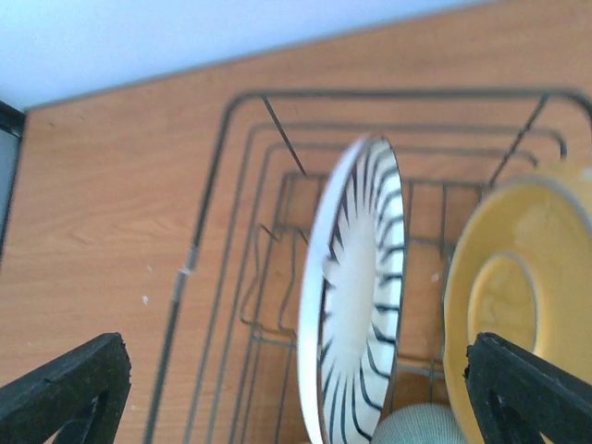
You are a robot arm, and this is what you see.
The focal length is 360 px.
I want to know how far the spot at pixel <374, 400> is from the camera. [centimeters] Roughly 26.1 cm from the viewpoint.
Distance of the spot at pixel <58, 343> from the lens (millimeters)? Depth: 411 mm.
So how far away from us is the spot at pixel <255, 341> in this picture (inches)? That's 13.8 in.
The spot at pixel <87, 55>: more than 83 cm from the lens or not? no
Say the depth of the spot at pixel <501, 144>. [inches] Close to 13.3 in.
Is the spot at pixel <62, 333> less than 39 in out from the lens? yes
